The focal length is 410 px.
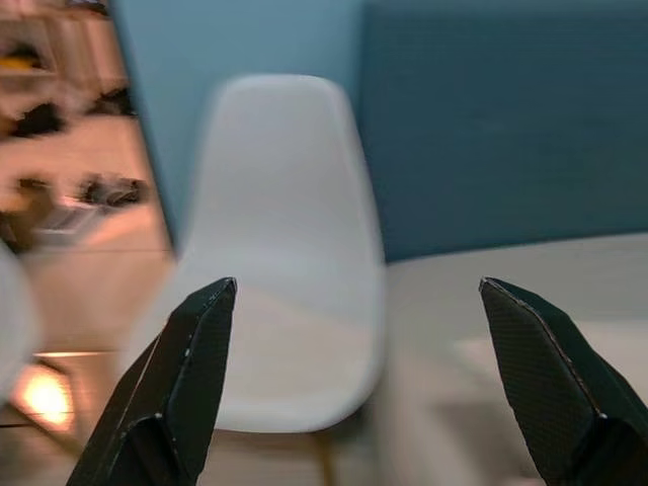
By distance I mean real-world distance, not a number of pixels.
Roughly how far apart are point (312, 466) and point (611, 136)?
0.925 meters

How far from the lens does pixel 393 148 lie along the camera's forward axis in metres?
0.804

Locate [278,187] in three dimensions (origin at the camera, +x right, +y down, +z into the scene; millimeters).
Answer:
(-92, -100, 829)

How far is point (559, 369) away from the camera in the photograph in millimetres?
77

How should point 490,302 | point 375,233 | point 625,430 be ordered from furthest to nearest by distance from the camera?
point 375,233
point 490,302
point 625,430

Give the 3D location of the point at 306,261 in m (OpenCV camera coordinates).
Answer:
(-0.037, 0.049, 0.822)

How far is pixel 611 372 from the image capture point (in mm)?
74

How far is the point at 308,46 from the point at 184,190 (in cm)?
40.8

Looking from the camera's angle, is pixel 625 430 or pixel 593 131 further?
pixel 593 131

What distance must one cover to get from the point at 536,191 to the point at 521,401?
34.39 inches

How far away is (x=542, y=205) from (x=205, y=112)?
0.734 metres

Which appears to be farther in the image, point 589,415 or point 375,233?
point 375,233

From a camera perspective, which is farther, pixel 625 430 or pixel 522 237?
pixel 522 237

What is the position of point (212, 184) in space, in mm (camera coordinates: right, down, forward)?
(-232, -108, 846)

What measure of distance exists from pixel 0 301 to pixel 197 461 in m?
0.915

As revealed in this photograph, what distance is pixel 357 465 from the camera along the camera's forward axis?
2.949 feet

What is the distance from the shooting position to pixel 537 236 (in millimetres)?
912

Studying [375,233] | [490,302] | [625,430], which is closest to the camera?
[625,430]

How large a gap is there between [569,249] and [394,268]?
1.309ft

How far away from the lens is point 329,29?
800mm

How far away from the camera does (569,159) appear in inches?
32.60

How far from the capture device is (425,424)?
1.770 ft

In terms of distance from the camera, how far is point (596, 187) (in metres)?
0.862
